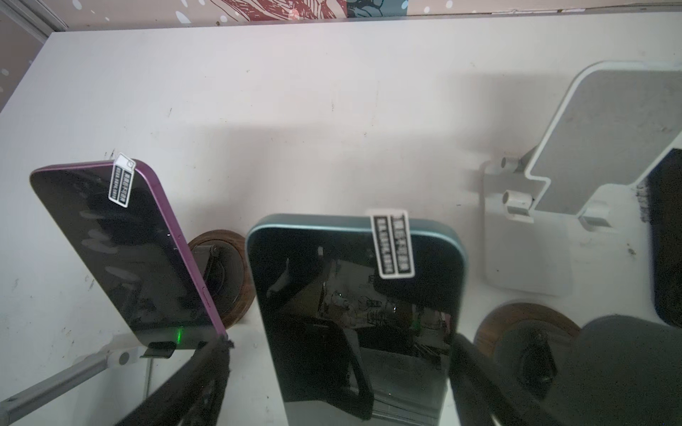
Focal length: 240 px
- required lateral move for the phone at (x=129, y=243): left
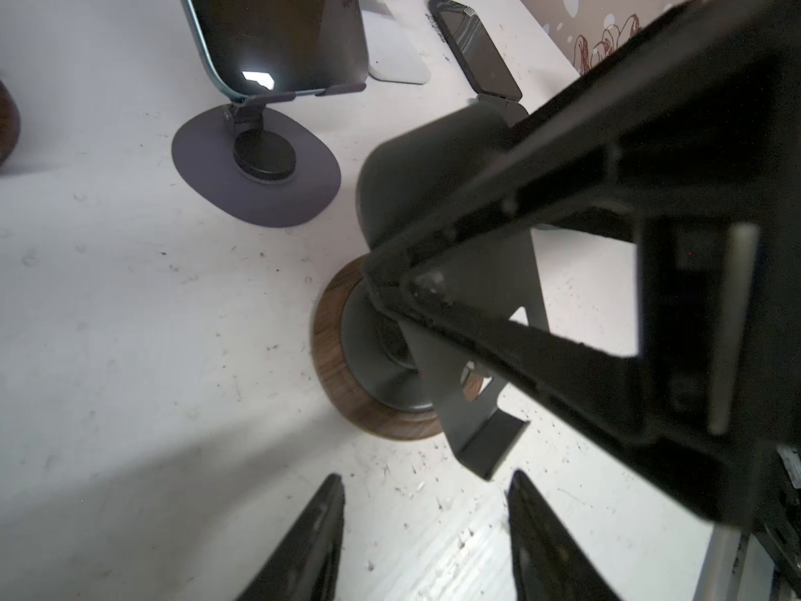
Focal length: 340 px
- required lateral move for the phone at (x=278, y=44): left
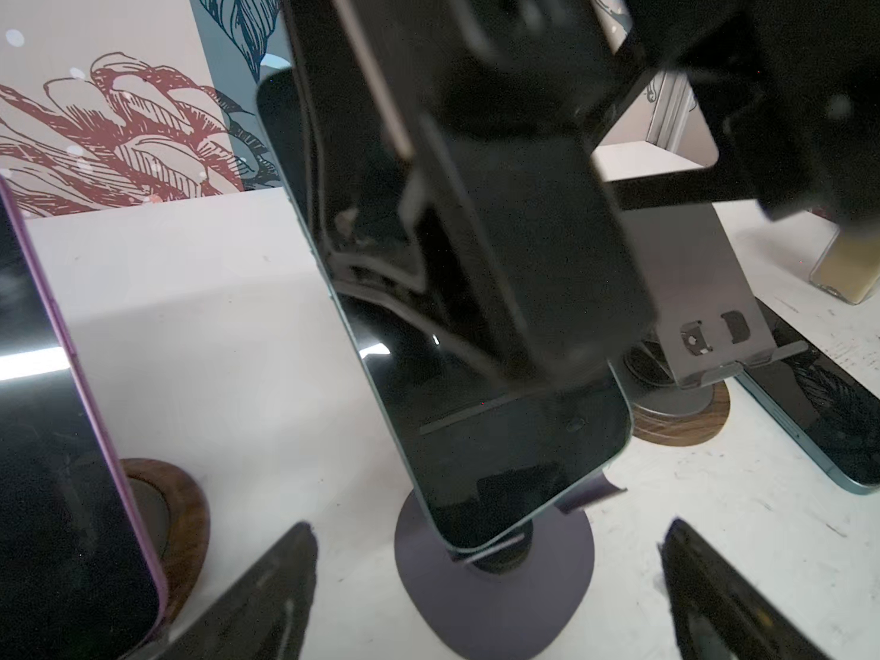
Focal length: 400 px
- required lateral move for the phone at (x=863, y=444): right
